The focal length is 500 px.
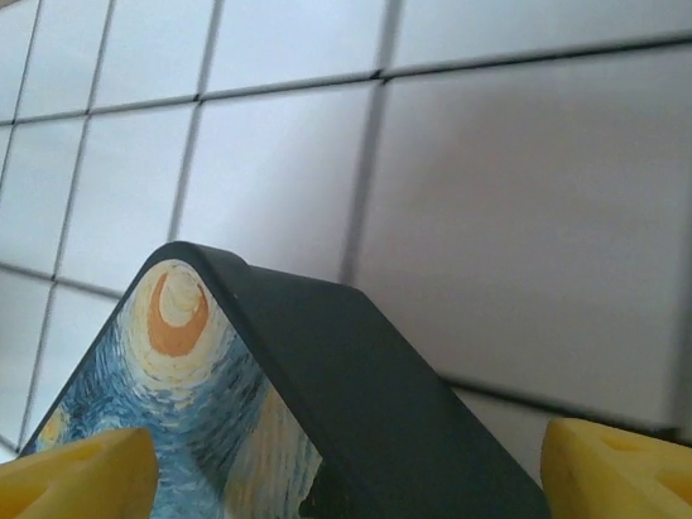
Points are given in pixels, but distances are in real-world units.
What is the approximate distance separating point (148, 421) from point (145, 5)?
0.827 ft

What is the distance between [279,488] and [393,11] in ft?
0.54

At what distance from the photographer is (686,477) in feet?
0.23

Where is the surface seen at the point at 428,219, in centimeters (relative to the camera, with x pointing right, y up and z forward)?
(2.6, 1.3, 16.1)

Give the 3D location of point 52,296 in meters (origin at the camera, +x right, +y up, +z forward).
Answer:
(-0.169, -0.021, 0.281)

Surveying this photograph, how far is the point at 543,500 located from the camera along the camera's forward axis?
125 mm

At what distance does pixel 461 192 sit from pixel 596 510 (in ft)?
0.33

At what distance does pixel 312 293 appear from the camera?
13.8 centimetres

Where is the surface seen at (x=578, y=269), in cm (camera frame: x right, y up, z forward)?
(6.2, -0.3, 13.5)

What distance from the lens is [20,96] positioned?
347 mm

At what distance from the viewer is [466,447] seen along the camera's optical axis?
0.386ft

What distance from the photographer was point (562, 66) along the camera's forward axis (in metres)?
0.14

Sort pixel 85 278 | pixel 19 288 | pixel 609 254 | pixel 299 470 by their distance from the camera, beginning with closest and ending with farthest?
pixel 299 470, pixel 609 254, pixel 85 278, pixel 19 288

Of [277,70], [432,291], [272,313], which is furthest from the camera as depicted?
[277,70]

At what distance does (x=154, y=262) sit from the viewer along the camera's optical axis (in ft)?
0.37

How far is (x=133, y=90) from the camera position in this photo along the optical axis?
0.27 m

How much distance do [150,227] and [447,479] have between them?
0.19 metres

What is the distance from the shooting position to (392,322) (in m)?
0.16

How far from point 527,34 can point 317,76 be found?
7.9 cm

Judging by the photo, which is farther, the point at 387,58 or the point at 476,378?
the point at 387,58

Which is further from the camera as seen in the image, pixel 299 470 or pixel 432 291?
pixel 432 291

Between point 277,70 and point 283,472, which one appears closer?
point 283,472

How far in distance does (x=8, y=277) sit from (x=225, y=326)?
29.1 cm
